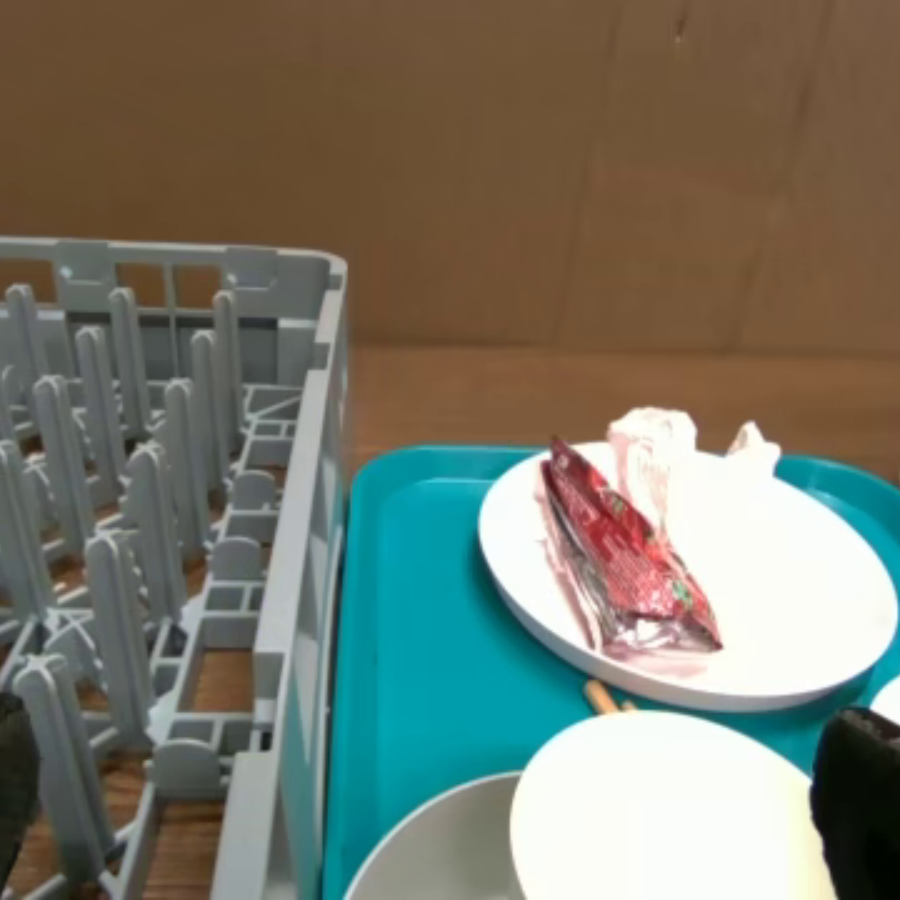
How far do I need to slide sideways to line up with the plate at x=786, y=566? Should be 176 millimetres to the right.
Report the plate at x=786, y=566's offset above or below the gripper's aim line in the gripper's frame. Move the gripper 154 millimetres down.
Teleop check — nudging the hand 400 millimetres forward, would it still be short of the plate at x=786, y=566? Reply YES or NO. NO
